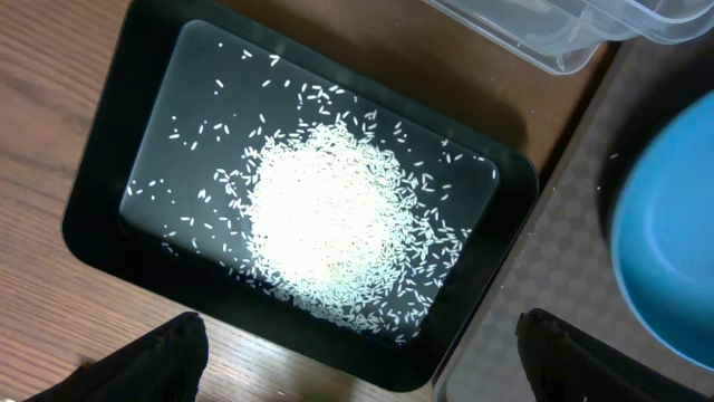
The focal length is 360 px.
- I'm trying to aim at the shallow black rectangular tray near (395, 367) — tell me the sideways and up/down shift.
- right by 2.8 centimetres, down by 16.4 centimetres
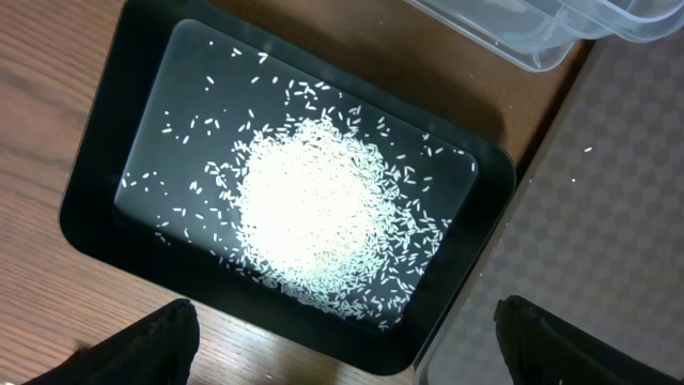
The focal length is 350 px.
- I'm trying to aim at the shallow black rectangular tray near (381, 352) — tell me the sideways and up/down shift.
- right by 2.9 centimetres, down by 16.5 centimetres
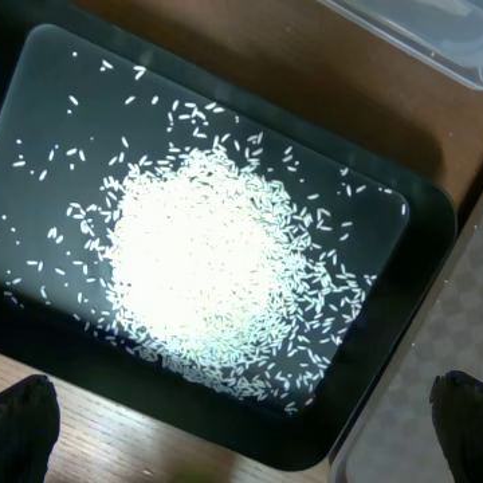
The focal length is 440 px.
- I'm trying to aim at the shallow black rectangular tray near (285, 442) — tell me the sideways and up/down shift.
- right by 2.8 centimetres, down by 16.4 centimetres
